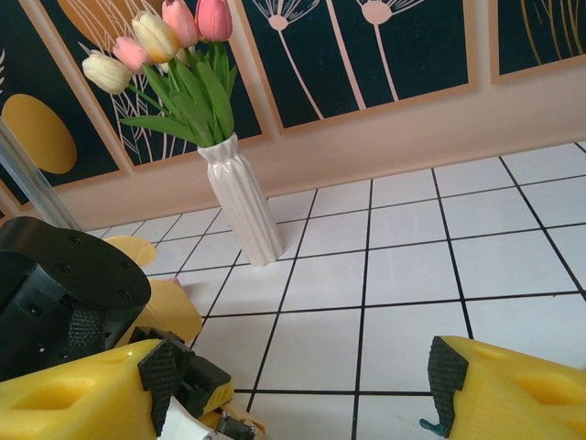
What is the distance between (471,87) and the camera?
0.55 metres

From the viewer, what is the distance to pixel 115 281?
0.547ft

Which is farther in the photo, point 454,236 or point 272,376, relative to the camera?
point 454,236

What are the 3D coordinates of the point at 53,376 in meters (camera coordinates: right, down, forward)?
(-0.047, 0.030, 0.070)

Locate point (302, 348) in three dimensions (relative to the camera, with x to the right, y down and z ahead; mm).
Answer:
(10, 128, 370)

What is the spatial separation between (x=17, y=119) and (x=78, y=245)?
0.81 m

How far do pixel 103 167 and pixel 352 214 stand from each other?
573 millimetres

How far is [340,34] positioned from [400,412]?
1.695 ft

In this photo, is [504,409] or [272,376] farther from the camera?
[272,376]

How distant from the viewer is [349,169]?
2.192 feet

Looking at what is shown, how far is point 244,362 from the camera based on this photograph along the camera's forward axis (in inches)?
14.89

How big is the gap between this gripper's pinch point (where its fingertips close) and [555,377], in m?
0.05

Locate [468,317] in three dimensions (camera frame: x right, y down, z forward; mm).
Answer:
(165, 88, 338)

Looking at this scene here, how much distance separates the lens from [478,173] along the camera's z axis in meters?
0.54

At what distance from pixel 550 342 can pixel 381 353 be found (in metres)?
0.14

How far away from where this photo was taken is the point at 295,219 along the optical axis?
597 mm

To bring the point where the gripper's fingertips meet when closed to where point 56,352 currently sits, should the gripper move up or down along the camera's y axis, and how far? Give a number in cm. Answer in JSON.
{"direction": "down", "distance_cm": 1.9}

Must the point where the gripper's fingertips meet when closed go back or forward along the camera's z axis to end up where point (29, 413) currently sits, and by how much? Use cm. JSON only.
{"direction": "back", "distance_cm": 3.5}

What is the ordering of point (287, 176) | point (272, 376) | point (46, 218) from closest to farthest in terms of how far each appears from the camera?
point (272, 376), point (287, 176), point (46, 218)

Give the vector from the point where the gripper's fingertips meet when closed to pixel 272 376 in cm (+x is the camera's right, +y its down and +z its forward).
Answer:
(-2.2, 11.5, 26.0)

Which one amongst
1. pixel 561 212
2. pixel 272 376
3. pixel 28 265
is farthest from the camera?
pixel 561 212

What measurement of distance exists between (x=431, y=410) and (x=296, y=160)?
49.2 centimetres

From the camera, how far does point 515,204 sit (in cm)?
45.3

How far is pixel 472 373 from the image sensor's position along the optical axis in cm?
7.2

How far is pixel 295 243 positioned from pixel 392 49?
0.33 m

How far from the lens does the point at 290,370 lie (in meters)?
0.35

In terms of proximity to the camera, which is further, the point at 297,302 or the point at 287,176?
the point at 287,176
